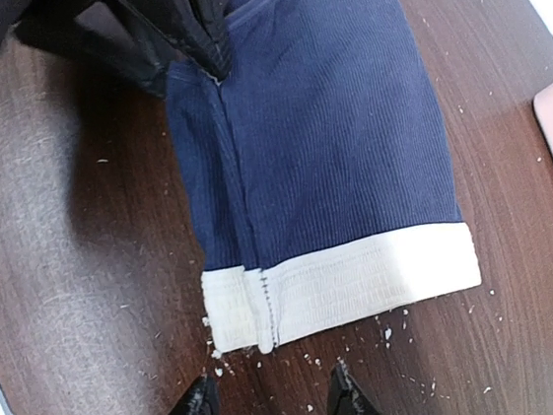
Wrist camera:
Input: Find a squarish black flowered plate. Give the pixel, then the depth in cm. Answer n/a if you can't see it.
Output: n/a
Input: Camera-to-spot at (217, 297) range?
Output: ~13.6 cm
